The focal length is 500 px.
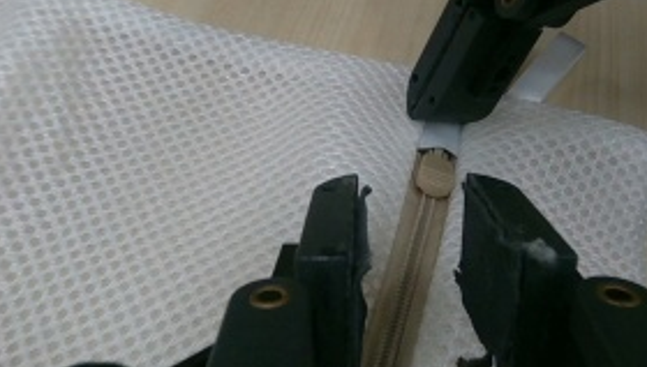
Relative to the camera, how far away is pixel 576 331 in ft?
0.21

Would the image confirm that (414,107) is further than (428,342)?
Yes

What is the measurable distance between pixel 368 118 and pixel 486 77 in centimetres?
4.0

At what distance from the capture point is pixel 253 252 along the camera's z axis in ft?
0.47

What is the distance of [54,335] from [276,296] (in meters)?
0.09

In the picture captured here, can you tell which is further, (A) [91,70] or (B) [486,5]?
(A) [91,70]

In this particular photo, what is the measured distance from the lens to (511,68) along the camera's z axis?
138 mm

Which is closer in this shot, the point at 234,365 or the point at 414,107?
the point at 234,365

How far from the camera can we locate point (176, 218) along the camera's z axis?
14.9cm

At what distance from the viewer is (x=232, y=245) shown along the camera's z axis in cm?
14.5

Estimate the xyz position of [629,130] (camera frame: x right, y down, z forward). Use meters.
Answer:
(0.096, -0.017, 0.148)

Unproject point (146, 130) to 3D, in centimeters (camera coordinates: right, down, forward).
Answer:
(-5.5, -1.7, 16.2)

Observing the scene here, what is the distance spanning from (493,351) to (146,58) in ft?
0.47

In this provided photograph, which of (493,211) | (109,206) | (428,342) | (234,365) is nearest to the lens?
(234,365)

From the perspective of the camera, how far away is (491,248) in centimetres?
8.2

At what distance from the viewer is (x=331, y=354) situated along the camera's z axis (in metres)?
0.08

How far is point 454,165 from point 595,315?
0.303ft

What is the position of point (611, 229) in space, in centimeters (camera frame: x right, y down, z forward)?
(8.4, 1.4, 13.9)

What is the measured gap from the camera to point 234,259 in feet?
0.47

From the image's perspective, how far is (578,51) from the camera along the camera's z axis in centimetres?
16.8

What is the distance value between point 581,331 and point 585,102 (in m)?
0.13

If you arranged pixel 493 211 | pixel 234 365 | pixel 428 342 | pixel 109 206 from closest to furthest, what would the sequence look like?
pixel 234 365, pixel 493 211, pixel 428 342, pixel 109 206

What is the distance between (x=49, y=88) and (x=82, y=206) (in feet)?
0.14
